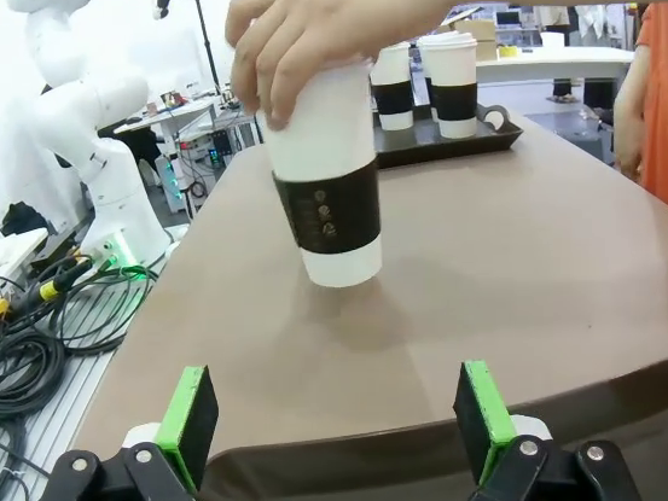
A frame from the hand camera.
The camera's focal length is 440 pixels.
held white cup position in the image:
[327, 201]
